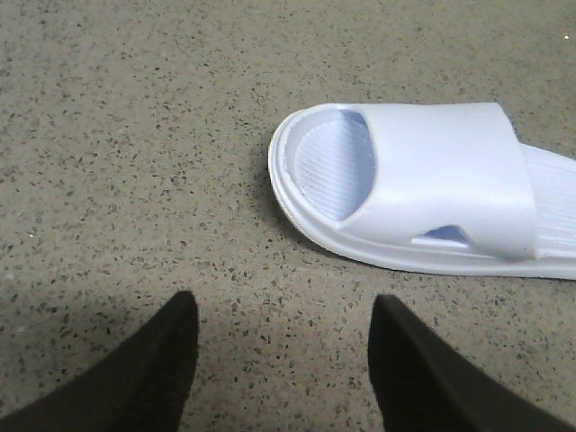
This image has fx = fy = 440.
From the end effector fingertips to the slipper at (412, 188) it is 12 cm.
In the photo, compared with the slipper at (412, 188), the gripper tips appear lower.
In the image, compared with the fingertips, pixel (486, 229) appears higher.
